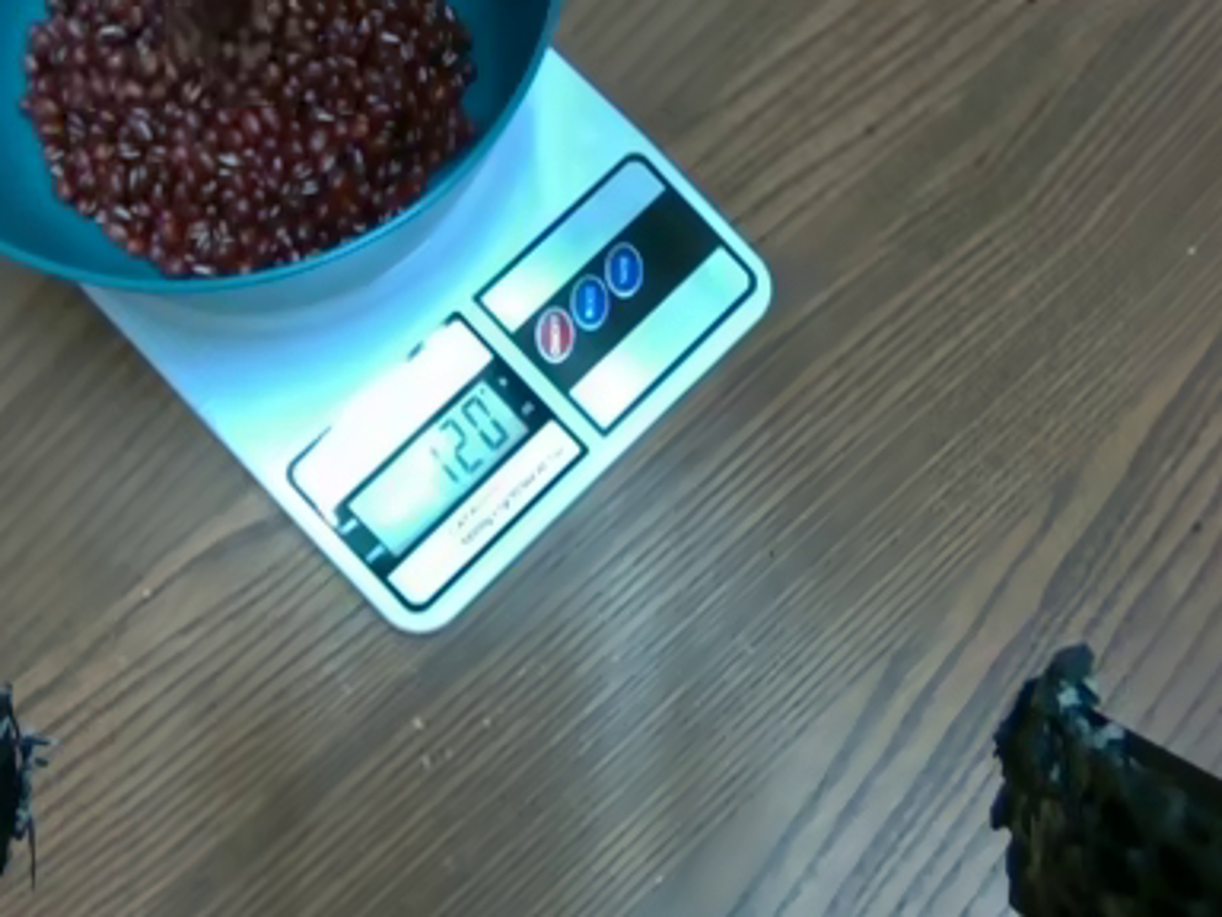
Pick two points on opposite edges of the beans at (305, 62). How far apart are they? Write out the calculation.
Physical size ~ 12.2 cm
Opposite edges: (29, 120), (469, 28)
Apparent size = sqrt((469 - 29)**2 + (120 - 28)**2) = 450 px
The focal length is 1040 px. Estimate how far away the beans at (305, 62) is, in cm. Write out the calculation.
Depth = focal length * physical size / apparent size = 1040 * 12.2 / 450 = 28.2 cm
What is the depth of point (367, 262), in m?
0.253
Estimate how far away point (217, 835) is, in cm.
28.8
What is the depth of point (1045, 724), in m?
0.091
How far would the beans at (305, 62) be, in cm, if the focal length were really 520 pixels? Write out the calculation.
Depth = focal length * physical size / apparent size = 520 * 12.2 / 450 = 14.1 cm
